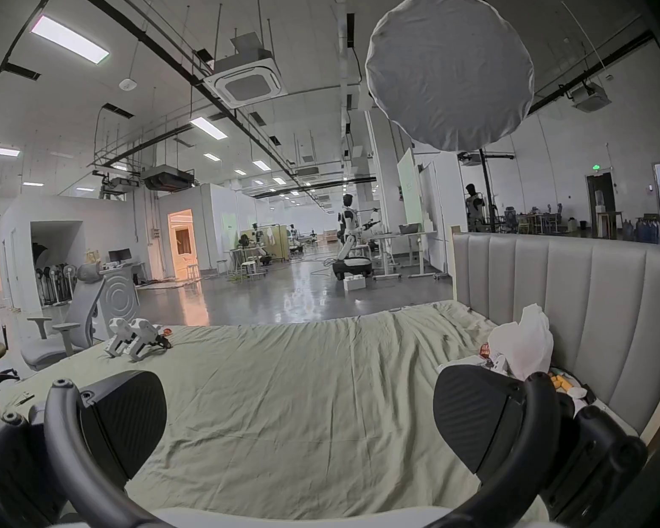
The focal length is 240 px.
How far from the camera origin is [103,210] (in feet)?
15.995

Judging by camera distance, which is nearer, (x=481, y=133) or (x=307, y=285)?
(x=481, y=133)

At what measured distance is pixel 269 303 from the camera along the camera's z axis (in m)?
3.507

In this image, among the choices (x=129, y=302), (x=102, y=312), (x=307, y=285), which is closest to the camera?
(x=102, y=312)

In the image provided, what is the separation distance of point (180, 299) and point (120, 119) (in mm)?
5702

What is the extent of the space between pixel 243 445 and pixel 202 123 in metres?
5.067

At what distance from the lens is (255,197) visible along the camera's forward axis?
7.606 metres

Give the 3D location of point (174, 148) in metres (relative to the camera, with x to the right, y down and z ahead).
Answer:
(-4.931, -3.699, 6.052)

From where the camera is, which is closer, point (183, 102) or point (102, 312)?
point (102, 312)

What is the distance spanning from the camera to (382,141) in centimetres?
564.4

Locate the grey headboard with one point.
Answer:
[583,300]

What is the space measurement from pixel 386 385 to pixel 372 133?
6.325m

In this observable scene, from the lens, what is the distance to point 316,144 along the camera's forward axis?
759.0 centimetres

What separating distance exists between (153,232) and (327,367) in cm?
805.7

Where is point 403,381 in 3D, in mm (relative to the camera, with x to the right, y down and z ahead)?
(216, 334, 624)

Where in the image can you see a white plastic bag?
[521,344]

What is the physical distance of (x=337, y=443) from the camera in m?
0.434

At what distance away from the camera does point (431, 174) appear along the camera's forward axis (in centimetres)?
345.6

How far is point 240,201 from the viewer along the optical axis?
7.547 metres
